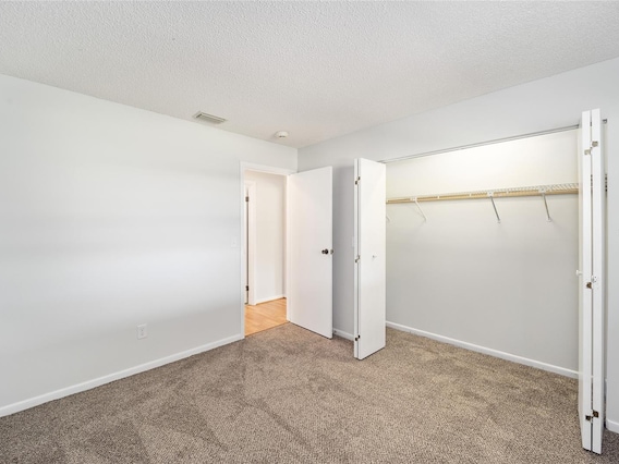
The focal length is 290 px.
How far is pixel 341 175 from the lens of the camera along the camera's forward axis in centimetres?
354

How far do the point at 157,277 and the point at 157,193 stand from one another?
2.66ft

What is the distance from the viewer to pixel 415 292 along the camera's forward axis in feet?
11.6

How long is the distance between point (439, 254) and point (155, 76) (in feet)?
10.6

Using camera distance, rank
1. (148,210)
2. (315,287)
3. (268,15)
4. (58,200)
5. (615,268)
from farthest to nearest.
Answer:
(315,287)
(148,210)
(58,200)
(615,268)
(268,15)

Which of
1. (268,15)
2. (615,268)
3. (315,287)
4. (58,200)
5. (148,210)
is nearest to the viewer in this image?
(268,15)

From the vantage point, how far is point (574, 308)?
2489 mm

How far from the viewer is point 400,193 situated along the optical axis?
373cm

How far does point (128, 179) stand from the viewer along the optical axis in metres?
2.60

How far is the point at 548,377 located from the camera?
8.14ft

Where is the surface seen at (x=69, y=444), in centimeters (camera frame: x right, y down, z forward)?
(-149, 132, 178)

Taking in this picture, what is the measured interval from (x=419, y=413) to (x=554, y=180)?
2.37 metres

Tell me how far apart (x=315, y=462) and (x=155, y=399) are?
1378mm

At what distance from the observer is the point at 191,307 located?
299 cm

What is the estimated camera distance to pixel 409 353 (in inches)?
118

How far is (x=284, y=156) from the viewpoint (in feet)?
12.9

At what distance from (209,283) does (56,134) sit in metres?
1.83

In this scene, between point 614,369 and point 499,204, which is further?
point 499,204

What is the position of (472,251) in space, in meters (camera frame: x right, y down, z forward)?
(1.75, 0.20, 3.09)

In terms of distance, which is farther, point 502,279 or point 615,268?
point 502,279

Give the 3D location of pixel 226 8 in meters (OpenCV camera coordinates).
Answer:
(-0.42, -1.13, 1.45)

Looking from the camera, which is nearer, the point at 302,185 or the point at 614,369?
the point at 614,369

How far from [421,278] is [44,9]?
3.78 metres
